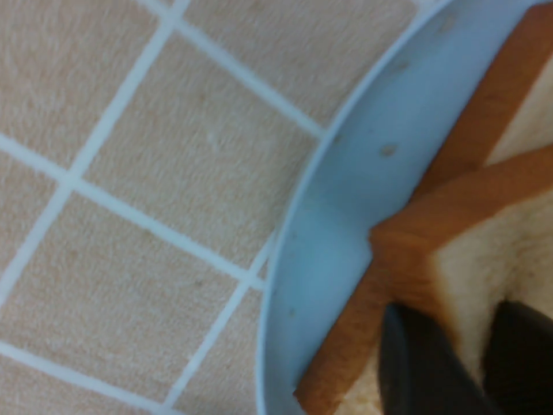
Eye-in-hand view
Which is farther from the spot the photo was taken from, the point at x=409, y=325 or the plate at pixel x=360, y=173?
plate at pixel x=360, y=173
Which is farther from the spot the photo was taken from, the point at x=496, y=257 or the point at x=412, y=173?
point at x=412, y=173
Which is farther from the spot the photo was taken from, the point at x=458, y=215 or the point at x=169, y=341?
point at x=169, y=341
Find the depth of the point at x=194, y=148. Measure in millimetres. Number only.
119
